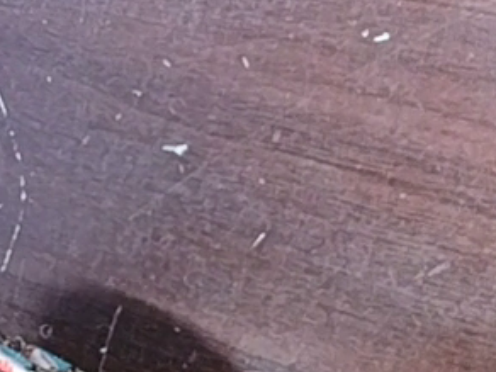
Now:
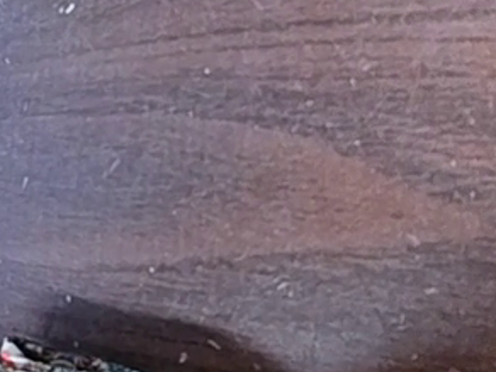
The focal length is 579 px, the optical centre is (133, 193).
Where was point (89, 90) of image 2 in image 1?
[406, 158]
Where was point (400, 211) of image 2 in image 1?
out of view
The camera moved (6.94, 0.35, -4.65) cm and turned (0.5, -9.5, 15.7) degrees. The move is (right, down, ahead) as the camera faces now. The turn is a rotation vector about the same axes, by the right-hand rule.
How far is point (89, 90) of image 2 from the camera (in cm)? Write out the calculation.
Match in image 1: (406, 158)
Lens distortion: too large to triangulate
Depth by eye ≈ 13.1 cm
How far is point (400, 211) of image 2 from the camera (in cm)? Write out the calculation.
Match in image 1: out of view, so can't triangulate
Depth by eye ≈ 7.8 cm
